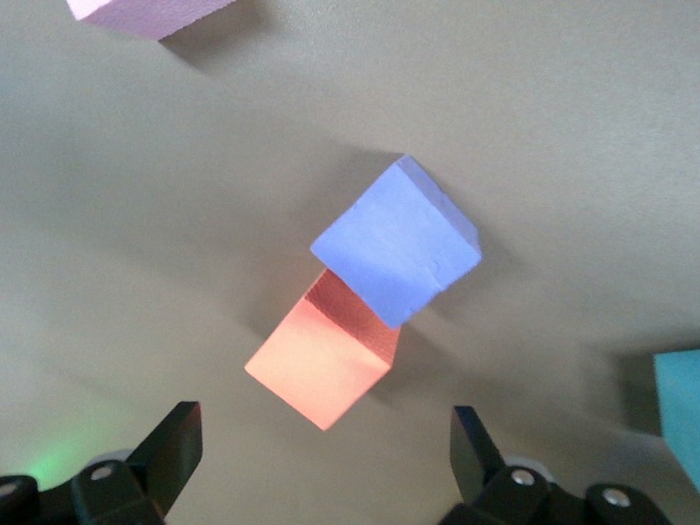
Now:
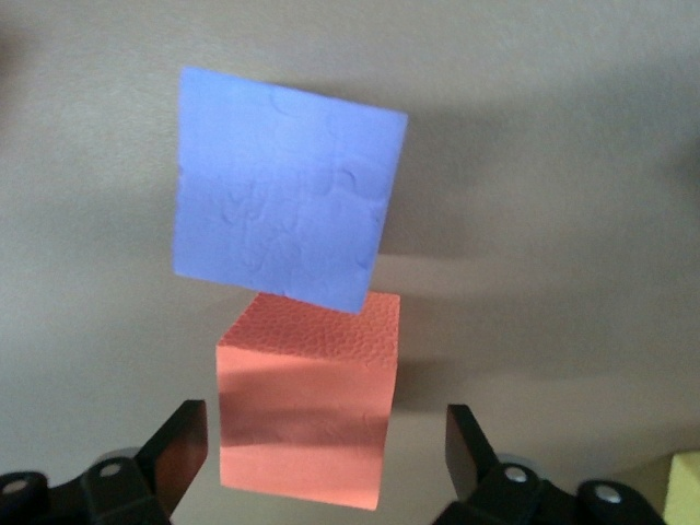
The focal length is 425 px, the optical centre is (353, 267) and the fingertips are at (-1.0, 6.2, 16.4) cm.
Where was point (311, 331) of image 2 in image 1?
[351, 317]
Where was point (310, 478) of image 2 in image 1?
[300, 394]
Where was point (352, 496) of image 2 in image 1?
[317, 416]
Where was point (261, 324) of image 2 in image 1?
[325, 295]
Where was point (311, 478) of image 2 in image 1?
[301, 394]
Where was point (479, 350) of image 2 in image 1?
[426, 378]
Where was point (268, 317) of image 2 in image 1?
[330, 293]
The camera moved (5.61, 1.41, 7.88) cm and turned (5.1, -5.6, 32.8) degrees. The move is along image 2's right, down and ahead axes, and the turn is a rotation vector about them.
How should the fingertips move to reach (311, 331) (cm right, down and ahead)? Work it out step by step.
Same point in image 1: (351, 317)
Lens distortion: small
With the camera's turn undone = (351, 317) rotated by (-5.1, 5.6, -32.8) degrees = (429, 336)
Shift in x = 429 − 311 = 118 px
Pixels from centre = 429 − 353 = 76 px
Depth = (focal length × move right − pixels from centre × move ahead) / shift = (425 × 5.61 − 76 × 7.88) / 118 = (2384.25 − 598.88) / 118 = 1785.37 / 118 = 15.1 cm
Right of the camera = (x − centre x) × depth / focal length = (311 − 353) × 15.1 / 425 = -1.5 cm
Down from the camera = (y − centre y) × depth / focal length = (331 − 267) × 15.1 / 425 = 2.3 cm
From the fingertips = (right, down, depth) − fingertips = (-1.5, 2.3, 15.1) − (-1.0, 6.2, 16.4) = (-0.5, -3.9, -1.3) cm
Between the fingers? no
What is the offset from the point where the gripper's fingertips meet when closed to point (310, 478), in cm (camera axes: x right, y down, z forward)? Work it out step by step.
Same point in image 1: (300, 394)
Lens distortion: small
With the camera's turn undone = (300, 394) rotated by (-5.1, 5.6, -32.8) degrees = (429, 432)
Shift in x = 429 − 310 = 119 px
Pixels from centre = 429 − 353 = 76 px
Depth = (focal length × move right − pixels from centre × move ahead) / shift = (425 × 5.61 − 76 × 7.88) / 119 = (2384.25 − 598.88) / 119 = 1785.37 / 119 = 15.0 cm
Right of the camera = (x − centre x) × depth / focal length = (310 − 353) × 15.0 / 425 = -1.5 cm
Down from the camera = (y − centre y) × depth / focal length = (478 − 267) × 15.0 / 425 = 7.4 cm
From the fingertips = (right, down, depth) − fingertips = (-1.5, 7.4, 15.0) − (-1.0, 6.2, 16.4) = (-0.5, 1.2, -1.4) cm
Between the fingers? maybe
